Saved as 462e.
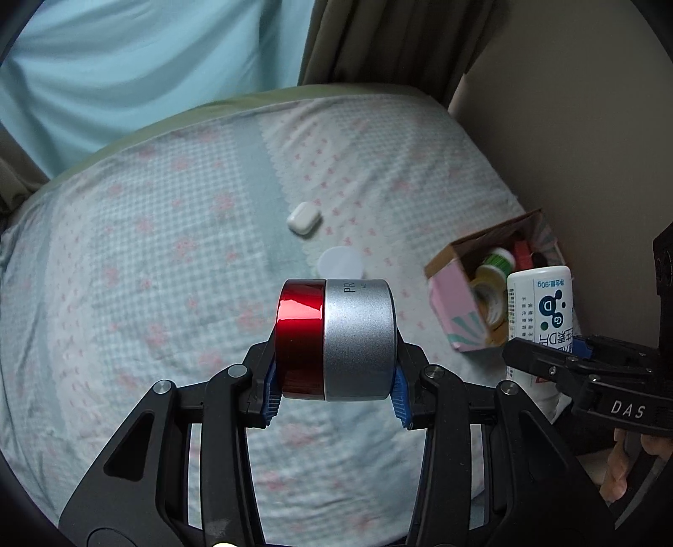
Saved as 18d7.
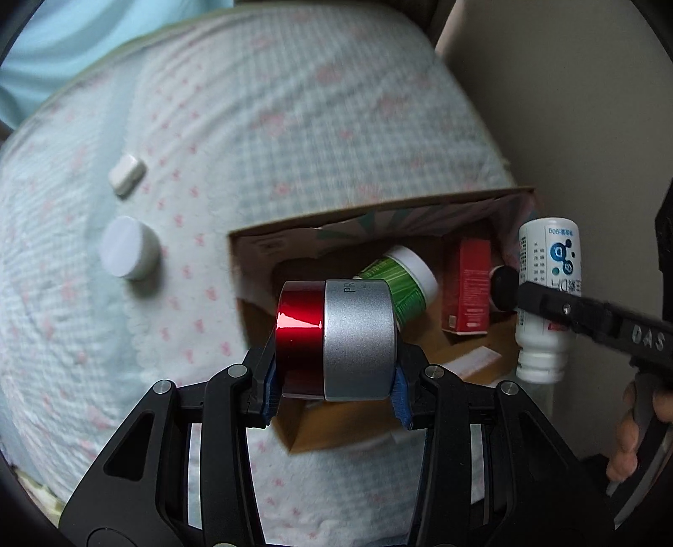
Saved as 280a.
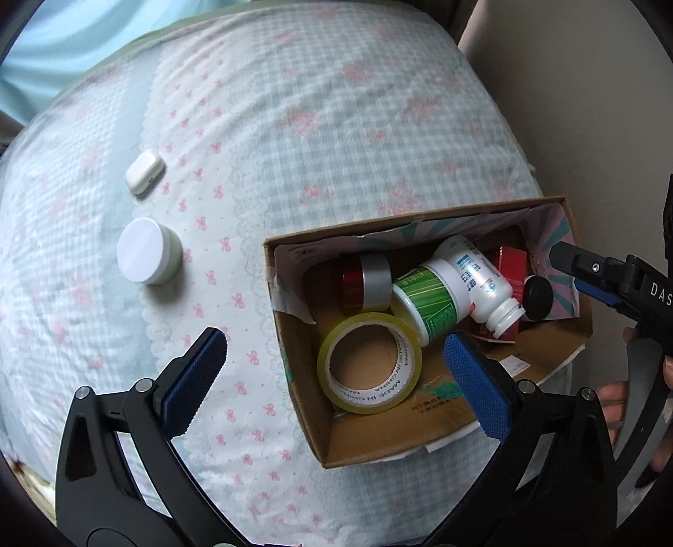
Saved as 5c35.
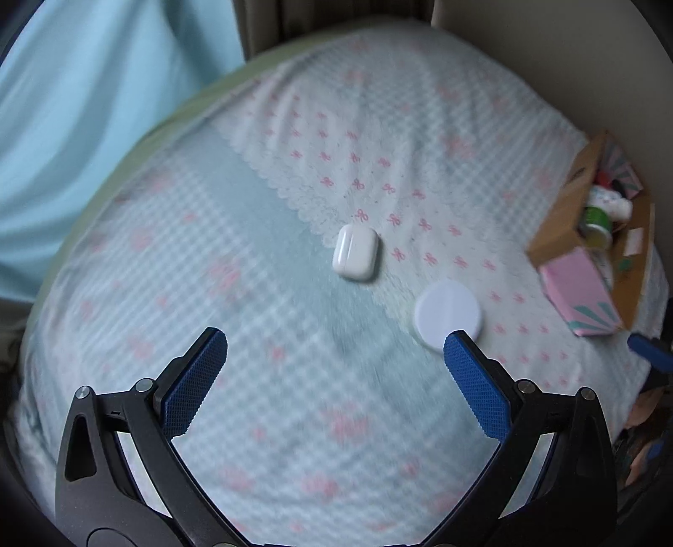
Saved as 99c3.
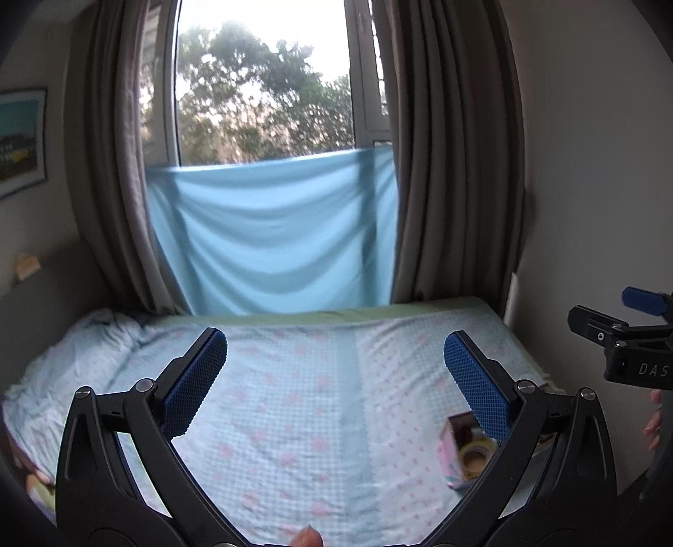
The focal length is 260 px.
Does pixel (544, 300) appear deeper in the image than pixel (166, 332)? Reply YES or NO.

NO

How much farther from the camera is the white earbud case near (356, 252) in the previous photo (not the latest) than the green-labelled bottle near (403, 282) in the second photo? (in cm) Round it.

5 centimeters

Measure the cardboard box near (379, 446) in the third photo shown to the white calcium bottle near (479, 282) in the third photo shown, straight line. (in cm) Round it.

around 16 centimeters

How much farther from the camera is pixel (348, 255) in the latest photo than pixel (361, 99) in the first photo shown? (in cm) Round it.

60 centimeters

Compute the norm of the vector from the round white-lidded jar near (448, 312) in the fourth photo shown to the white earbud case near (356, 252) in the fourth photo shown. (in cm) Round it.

around 11 centimeters

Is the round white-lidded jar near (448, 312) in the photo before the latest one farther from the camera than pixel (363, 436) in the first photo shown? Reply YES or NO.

NO

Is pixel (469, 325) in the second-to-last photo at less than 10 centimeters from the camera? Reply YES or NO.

NO

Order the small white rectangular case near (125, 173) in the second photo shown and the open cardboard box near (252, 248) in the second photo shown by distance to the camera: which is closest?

the open cardboard box

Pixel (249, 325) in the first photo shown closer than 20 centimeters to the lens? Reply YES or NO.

NO

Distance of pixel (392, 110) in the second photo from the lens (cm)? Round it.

around 32 centimeters

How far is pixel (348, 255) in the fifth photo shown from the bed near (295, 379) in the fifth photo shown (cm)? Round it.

around 64 centimeters

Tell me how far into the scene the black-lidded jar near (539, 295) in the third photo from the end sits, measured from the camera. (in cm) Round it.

around 23 centimeters

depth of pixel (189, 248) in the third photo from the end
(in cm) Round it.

around 25 centimeters

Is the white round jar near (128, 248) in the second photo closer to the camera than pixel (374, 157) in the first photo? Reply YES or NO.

YES

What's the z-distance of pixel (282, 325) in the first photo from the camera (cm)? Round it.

around 8 centimeters

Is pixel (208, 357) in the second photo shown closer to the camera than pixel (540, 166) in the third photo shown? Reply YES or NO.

YES

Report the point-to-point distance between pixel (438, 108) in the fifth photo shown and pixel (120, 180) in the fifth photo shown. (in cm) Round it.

around 128 centimeters

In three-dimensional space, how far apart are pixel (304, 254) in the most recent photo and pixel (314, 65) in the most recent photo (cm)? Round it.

around 88 centimeters

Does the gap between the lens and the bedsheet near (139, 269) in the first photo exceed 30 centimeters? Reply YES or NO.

YES

